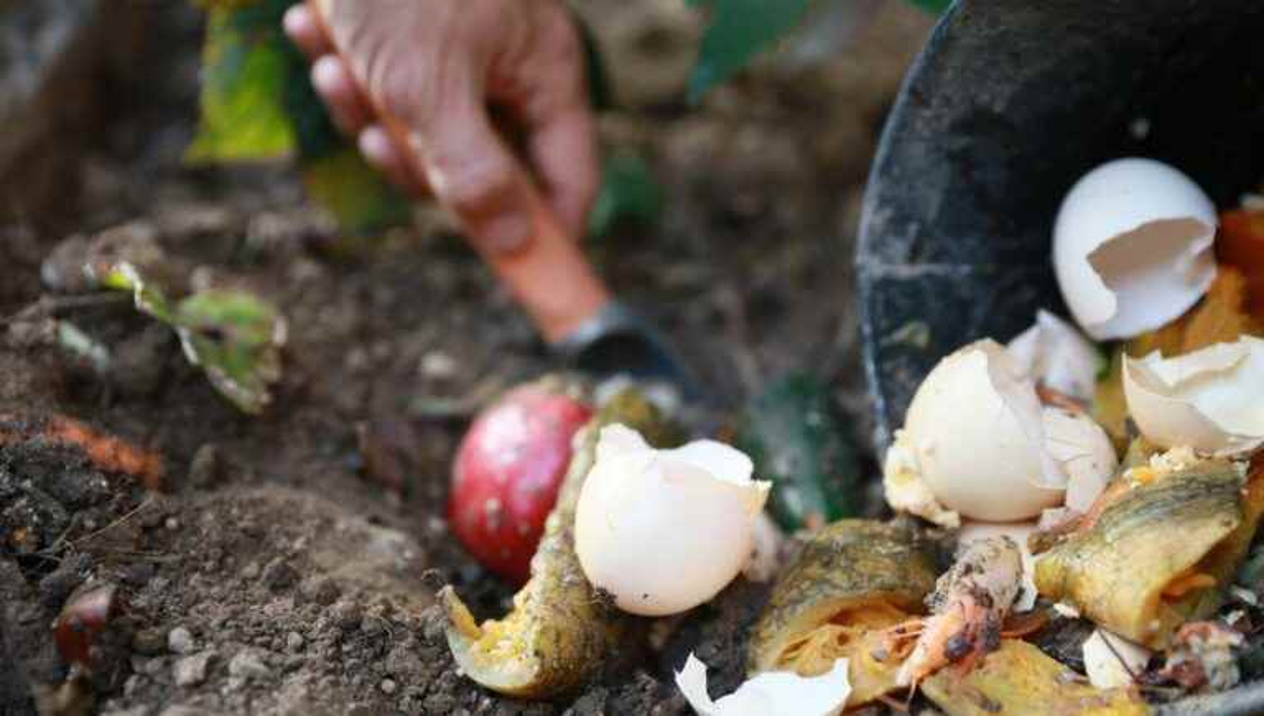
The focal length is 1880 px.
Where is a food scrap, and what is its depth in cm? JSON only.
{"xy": [514, 473], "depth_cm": 51.9}
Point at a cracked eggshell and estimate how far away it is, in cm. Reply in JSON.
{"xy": [665, 520], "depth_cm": 44.9}
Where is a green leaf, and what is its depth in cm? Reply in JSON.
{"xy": [216, 333], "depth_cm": 54.1}
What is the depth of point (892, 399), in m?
0.521
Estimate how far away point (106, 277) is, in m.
0.522
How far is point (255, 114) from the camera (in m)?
0.619
